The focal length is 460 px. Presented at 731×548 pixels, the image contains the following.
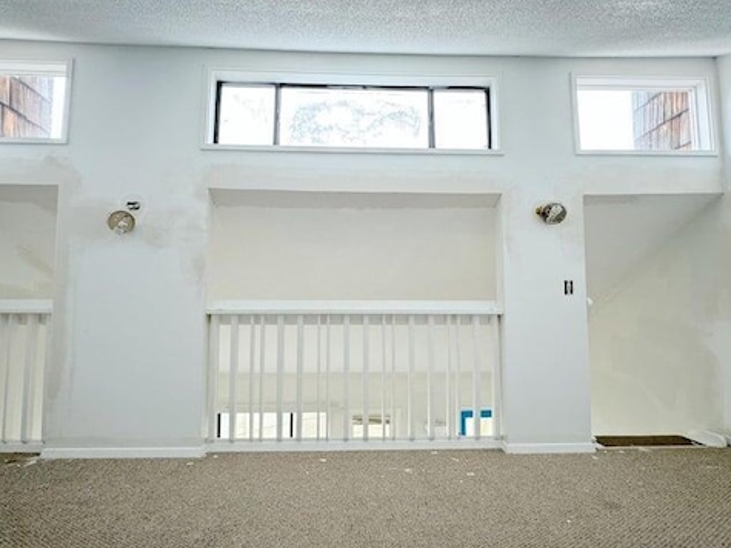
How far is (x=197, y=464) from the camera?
8.42 ft

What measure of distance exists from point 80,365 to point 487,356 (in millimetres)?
3185

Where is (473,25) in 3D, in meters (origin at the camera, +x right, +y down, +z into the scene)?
(0.59, -1.36, 2.58)

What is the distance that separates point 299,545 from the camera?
154 cm

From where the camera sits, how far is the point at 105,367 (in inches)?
108

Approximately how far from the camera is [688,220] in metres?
3.35

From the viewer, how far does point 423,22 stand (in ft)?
8.38

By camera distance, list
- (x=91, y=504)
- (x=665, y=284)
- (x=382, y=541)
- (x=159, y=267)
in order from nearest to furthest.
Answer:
(x=382, y=541) → (x=91, y=504) → (x=159, y=267) → (x=665, y=284)

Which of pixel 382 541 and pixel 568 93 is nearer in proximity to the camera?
pixel 382 541

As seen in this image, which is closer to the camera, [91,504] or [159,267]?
[91,504]

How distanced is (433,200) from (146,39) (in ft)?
6.69

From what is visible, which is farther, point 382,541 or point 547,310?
point 547,310

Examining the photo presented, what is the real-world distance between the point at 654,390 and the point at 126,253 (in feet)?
13.4

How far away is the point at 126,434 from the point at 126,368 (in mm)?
393

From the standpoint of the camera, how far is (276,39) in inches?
111

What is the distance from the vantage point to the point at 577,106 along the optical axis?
312 centimetres

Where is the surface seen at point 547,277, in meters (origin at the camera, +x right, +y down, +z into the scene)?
(1.17, 0.03, 2.97)

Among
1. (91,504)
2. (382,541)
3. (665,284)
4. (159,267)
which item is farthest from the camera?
(665,284)

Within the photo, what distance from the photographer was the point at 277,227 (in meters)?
3.33

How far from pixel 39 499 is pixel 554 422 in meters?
2.78

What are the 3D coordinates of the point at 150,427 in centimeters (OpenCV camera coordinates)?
(-129, 92, 271)

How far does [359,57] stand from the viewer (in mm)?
3109

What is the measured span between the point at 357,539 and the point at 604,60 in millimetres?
3264
